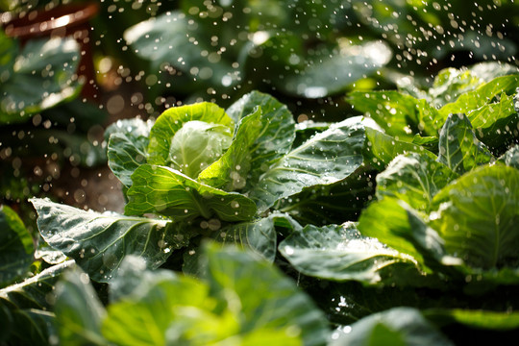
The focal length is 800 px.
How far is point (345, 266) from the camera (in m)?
0.830
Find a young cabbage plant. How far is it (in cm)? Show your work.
Position in the image: (213, 182)
Endpoints: (40, 228), (418, 147)
Span in pixels = √((418 − 40)² + (228 − 147)²) = 387 px
Actual span ≈ 47.0 cm
Distance from the camera = focal length × actual span ÷ span in pixels = 800 × 47.0 ÷ 387 = 97.2 cm
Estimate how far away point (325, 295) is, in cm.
90.9
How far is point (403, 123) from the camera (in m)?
1.062
